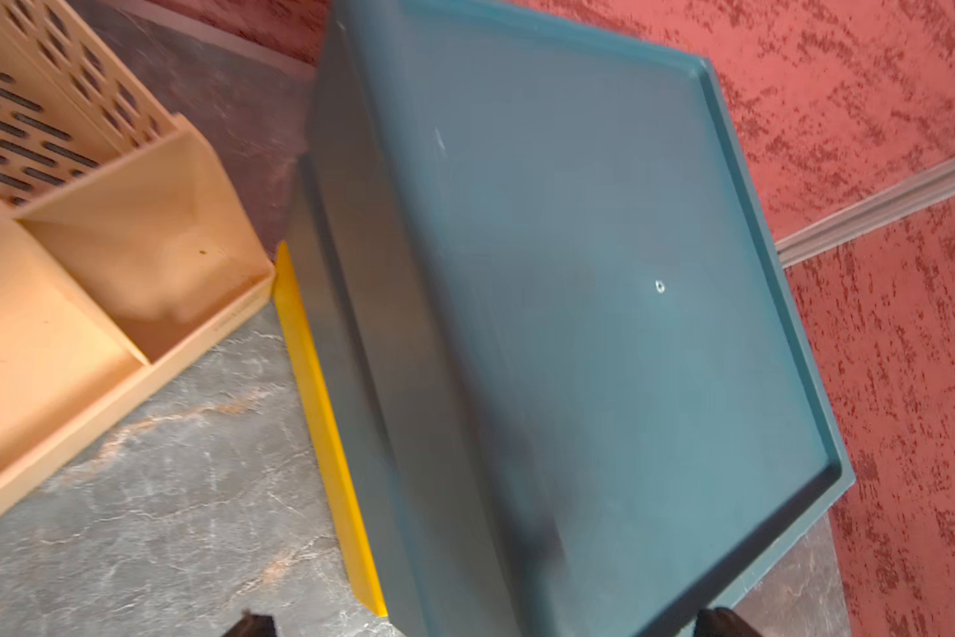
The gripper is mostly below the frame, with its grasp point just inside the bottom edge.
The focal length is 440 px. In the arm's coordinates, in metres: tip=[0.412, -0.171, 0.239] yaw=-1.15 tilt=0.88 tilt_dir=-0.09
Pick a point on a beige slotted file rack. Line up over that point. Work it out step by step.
Beige slotted file rack: pixel (35, 285)
Going straight down, the gripper lands at: (307, 553)
Offset right in the image ~ -0.145 m
Offset up in the image ~ 0.124 m
Image right, in the arm's axes = (cos(yaw), sin(yaw)) = (cos(-1.15), sin(-1.15)) = (0.408, -0.913)
Image up, in the arm's axes = (-sin(yaw), cos(yaw)) = (0.913, 0.408)
Move = offset right * image right + offset up * image up = -0.145 * (0.408, -0.913) + 0.124 * (0.913, 0.408) = (0.054, 0.183) m
New position = tip + move = (0.412, -0.171) + (0.054, 0.183) = (0.466, 0.012) m
Length of the move = sqrt(0.054**2 + 0.183**2) = 0.191 m
Lined up to begin with (within 0.02 m)? 0.191 >= 0.02, so no
